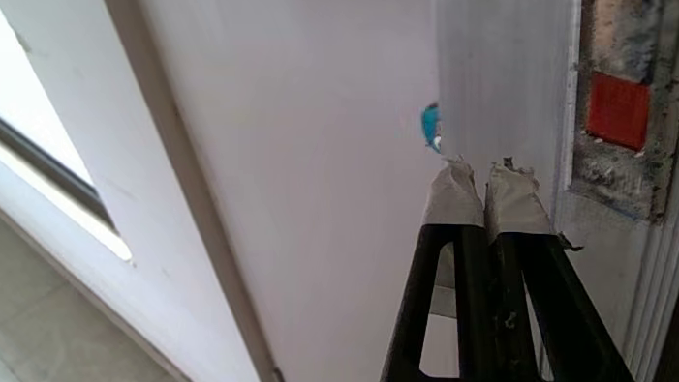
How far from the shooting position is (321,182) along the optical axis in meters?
0.66

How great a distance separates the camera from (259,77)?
632mm

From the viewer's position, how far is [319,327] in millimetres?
892

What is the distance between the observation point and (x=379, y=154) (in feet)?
1.83

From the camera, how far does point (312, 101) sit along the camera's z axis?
589 millimetres

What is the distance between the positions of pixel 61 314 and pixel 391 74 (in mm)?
1923

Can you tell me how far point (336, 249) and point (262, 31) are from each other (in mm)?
255

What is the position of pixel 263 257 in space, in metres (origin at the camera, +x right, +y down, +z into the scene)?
(-0.103, 0.093, 0.891)

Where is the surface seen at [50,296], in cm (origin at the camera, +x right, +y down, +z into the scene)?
(-93.7, 34.9, 218.0)

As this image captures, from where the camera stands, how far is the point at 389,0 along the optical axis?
1.480 feet

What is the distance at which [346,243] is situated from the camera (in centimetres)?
69.3

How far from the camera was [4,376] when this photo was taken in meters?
1.98

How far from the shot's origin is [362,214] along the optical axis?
630mm

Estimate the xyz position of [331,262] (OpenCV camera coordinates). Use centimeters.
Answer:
(-0.8, 8.4, 74.3)
